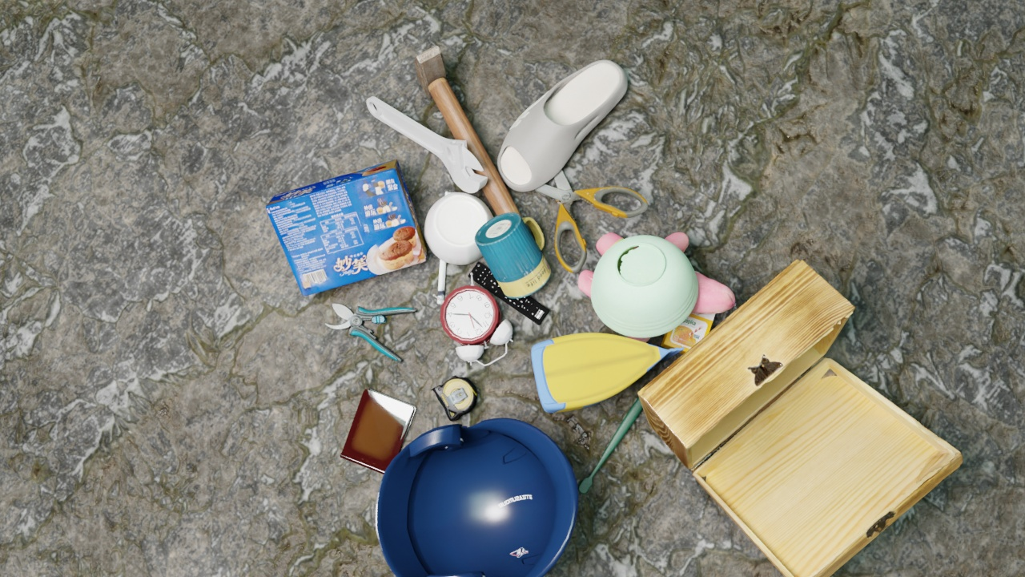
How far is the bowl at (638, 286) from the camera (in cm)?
101.0
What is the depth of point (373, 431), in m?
1.141
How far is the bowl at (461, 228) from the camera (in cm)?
115.4
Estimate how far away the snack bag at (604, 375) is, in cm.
106.6
